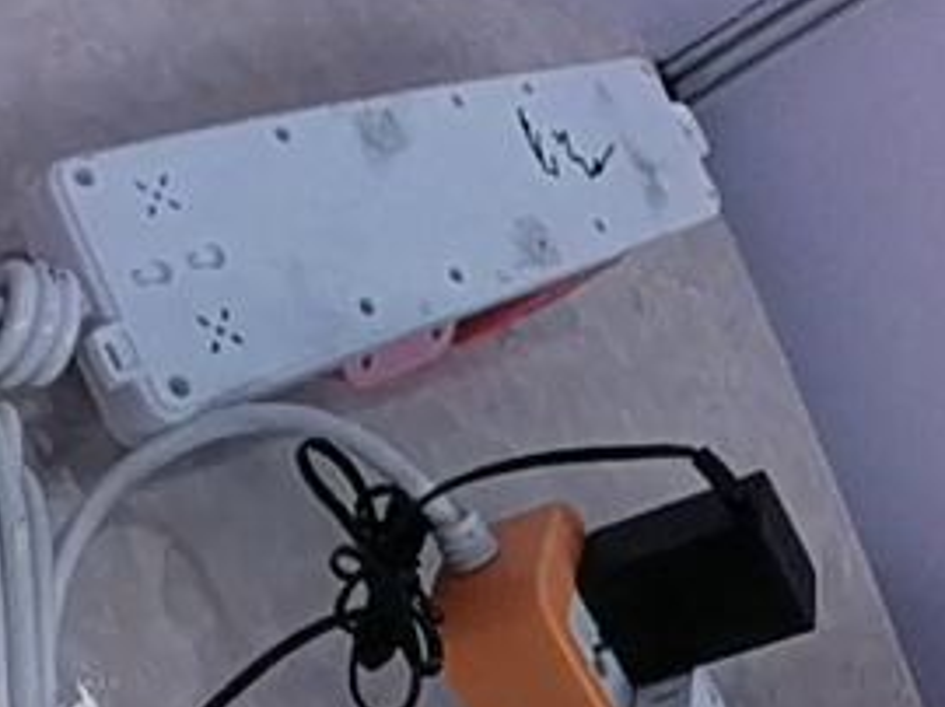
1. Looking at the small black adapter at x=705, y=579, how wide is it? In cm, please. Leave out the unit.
5.3
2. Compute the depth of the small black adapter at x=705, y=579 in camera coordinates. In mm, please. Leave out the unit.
288
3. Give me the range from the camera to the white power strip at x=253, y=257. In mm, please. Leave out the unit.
344
